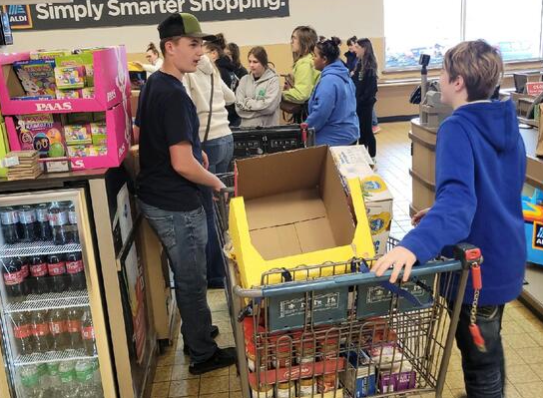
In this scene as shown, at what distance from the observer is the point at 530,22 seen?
11.1 meters

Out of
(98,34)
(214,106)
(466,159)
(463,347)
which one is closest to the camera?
(466,159)

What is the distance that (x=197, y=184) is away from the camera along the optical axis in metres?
2.65

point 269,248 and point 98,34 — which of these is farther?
point 98,34

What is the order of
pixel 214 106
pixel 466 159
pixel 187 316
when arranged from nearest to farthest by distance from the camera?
pixel 466 159 < pixel 187 316 < pixel 214 106

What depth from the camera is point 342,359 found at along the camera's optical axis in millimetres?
1762

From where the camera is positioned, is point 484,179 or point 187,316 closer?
point 484,179

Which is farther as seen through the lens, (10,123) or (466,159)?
(10,123)

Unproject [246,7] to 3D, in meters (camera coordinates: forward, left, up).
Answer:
(9.76, 0.46, 3.46)

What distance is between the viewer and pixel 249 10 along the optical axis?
9.80 meters

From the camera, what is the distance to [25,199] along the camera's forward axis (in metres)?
2.19

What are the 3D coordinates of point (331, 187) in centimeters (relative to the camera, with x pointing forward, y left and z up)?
(204, -23, 4)

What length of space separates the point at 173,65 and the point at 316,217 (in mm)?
1046

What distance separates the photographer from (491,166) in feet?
5.92

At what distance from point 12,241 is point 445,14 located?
10367 mm

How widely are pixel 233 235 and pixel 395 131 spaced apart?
8.60 meters

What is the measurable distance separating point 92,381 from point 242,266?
1355 mm

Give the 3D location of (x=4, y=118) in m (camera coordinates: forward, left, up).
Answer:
(2.28, 1.12, 0.34)

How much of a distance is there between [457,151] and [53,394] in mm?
2209

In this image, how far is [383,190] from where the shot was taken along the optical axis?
2294 mm

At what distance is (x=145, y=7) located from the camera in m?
9.53

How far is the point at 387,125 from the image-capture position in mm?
10643

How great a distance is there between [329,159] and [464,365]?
94 cm
